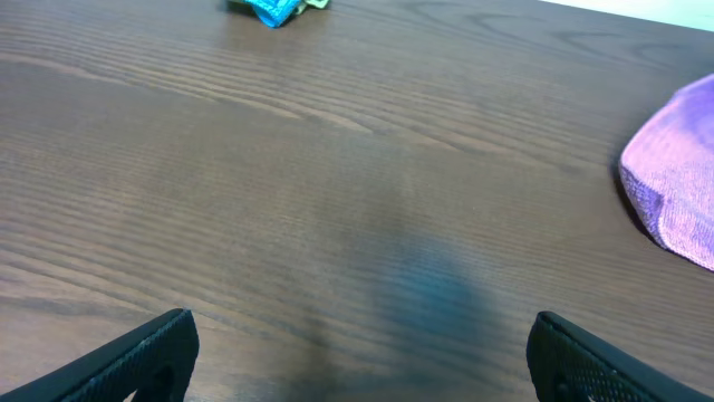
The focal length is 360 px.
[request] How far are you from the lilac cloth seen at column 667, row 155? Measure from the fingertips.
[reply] 365 millimeters, roughly.
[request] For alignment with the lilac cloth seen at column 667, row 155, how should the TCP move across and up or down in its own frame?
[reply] Go 276 millimeters to the right and 32 millimeters down.
